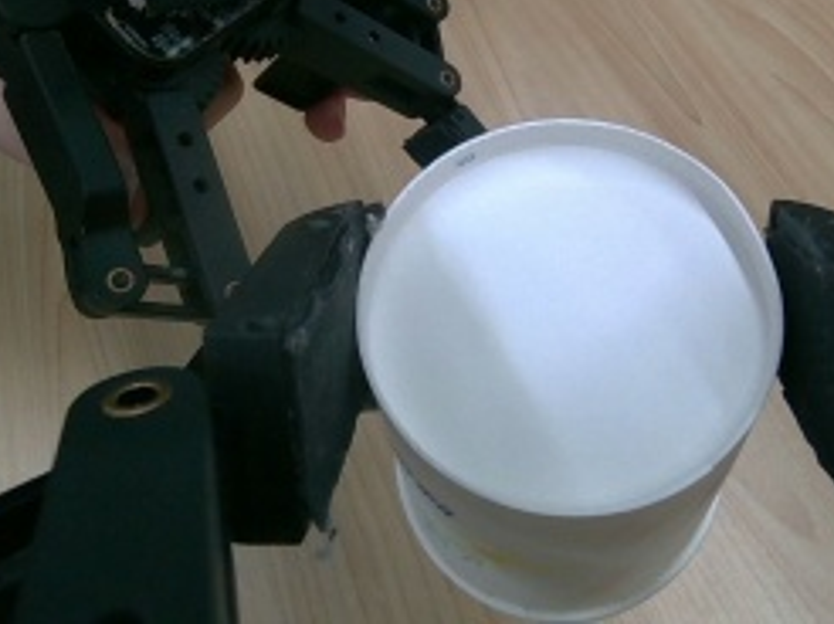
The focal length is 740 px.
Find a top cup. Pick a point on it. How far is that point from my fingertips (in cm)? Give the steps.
Where the fingertips would meet: pixel (565, 259), depth ~ 11.2 cm
Top cup: pixel (571, 320), depth ~ 8.9 cm
Forward = object depth - fingertip depth = 8.9 - 11.2 = -2.3 cm
Right of the fingertips ~ -0.1 cm
Down from the fingertips ~ 0.6 cm
Total distance = sqrt(forward**2 + right**2 + down**2) = sqrt((-2.3)**2 + (-0.1)**2 + 0.6**2) = 2.4 cm
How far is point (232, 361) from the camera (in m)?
0.068
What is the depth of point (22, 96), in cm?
14.6
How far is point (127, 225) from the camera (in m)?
0.147
